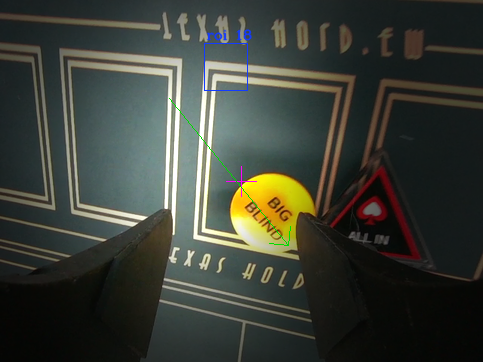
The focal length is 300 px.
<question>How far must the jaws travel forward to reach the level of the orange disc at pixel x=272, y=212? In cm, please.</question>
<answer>1.5</answer>
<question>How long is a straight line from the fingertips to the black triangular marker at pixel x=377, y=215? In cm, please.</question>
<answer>7.6</answer>
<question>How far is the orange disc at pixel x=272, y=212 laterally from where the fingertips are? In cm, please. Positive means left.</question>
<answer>-2.1</answer>
